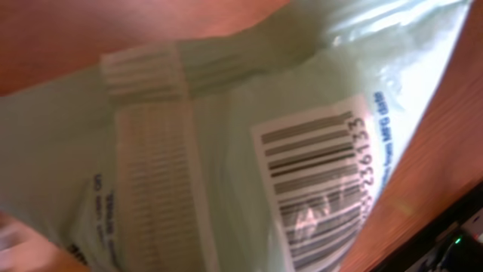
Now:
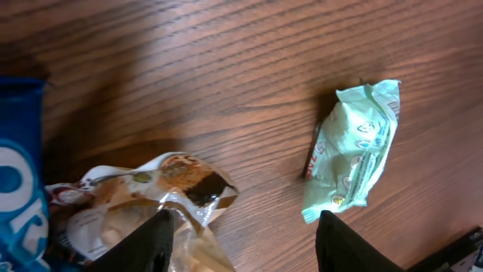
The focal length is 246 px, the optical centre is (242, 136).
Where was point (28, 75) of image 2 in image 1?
out of view
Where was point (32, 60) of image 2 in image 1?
out of view
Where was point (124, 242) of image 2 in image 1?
on the gripper
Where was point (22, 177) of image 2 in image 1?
out of view
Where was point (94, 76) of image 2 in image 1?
out of view
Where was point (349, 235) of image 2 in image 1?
on the gripper
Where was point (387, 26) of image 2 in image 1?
out of view
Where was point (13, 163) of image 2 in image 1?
out of view
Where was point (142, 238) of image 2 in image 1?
on the gripper
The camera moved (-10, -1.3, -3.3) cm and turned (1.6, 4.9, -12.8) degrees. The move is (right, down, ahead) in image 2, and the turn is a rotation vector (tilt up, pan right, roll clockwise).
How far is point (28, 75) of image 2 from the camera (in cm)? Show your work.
Match in image 1: out of view, so can't triangulate
Depth: about 12.5 cm
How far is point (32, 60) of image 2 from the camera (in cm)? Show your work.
Match in image 1: out of view, so can't triangulate
Depth: about 12.3 cm
